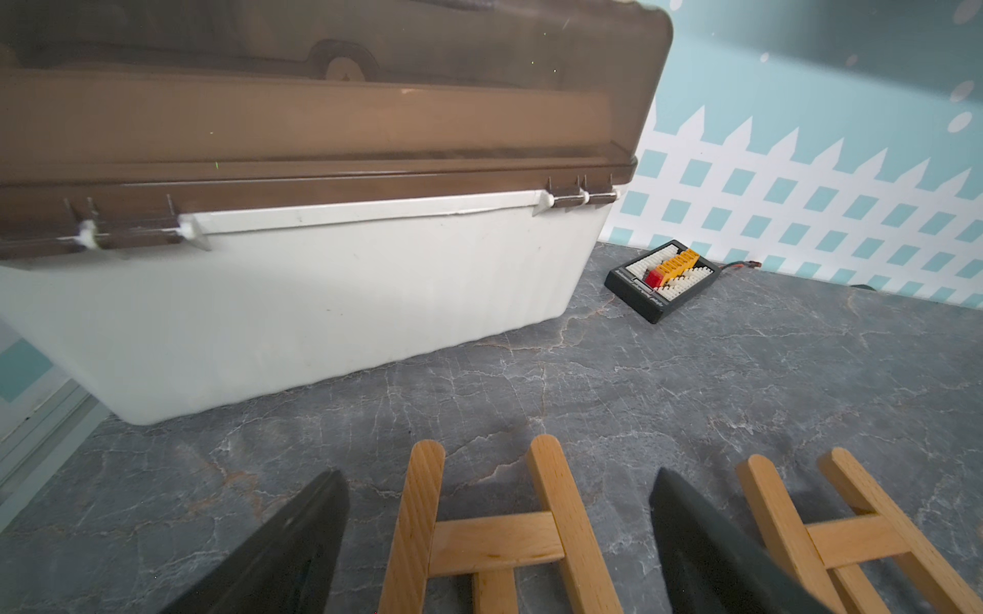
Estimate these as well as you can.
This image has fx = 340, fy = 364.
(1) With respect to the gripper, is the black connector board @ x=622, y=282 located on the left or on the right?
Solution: I'd say right.
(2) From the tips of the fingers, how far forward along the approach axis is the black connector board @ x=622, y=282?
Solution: About 26.1cm.
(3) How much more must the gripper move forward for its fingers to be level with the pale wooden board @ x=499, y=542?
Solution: Around 3.3cm forward.
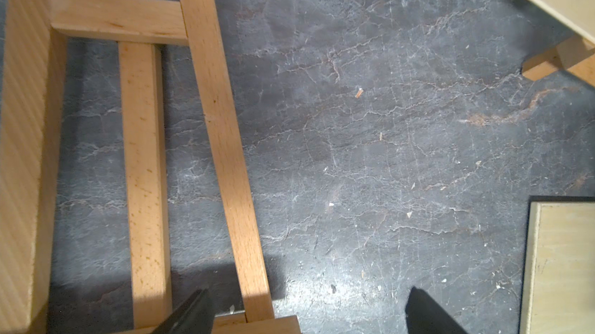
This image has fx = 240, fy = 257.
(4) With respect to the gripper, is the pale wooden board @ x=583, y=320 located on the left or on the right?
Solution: I'd say right.
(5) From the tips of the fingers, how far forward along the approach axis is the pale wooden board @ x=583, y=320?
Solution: About 10.9cm.
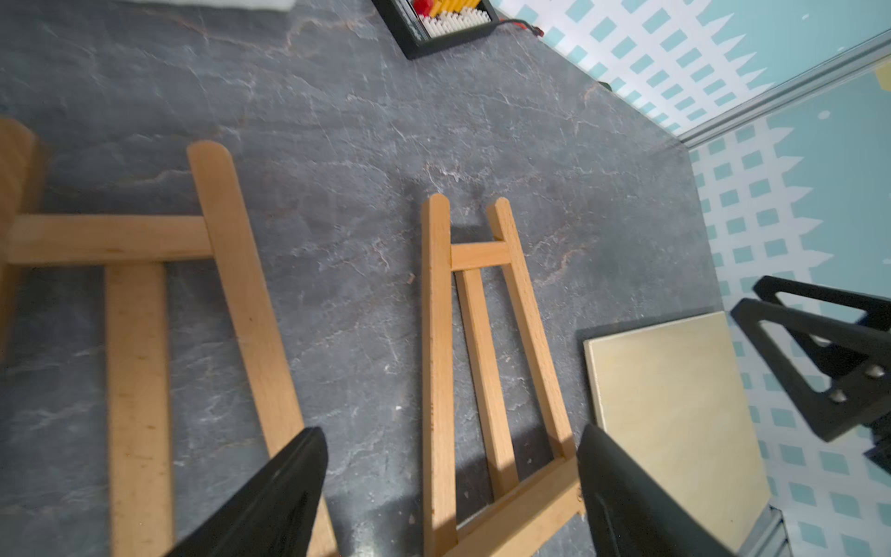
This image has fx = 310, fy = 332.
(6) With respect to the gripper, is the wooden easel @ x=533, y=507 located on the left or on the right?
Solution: I'd say right.
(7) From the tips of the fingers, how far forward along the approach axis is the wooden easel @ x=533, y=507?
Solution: About 6.6cm.
